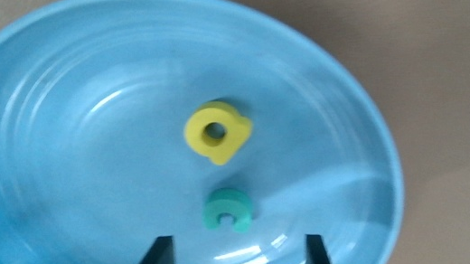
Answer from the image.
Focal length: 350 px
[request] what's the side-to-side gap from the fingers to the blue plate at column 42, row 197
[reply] left 97 millimeters
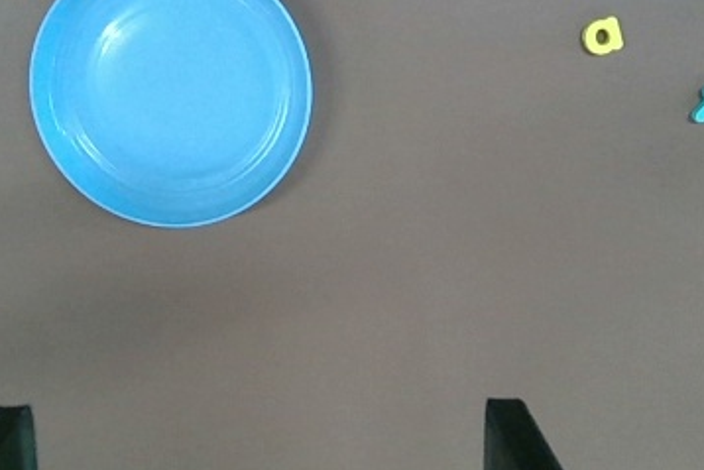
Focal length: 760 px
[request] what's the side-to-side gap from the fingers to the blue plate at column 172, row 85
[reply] left 91 millimeters
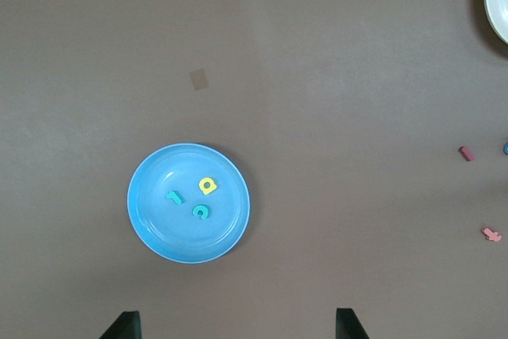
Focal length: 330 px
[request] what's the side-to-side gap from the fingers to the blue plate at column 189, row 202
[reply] left 110 millimeters
